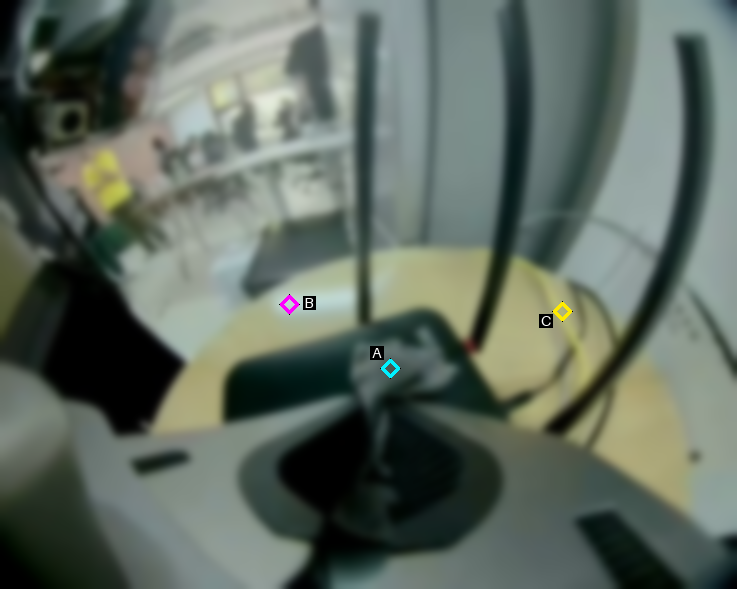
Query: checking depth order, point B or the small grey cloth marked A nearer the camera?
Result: the small grey cloth marked A
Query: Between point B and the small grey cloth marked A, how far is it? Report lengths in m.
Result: roughly 0.177 meters
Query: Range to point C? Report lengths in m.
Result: roughly 0.183 meters
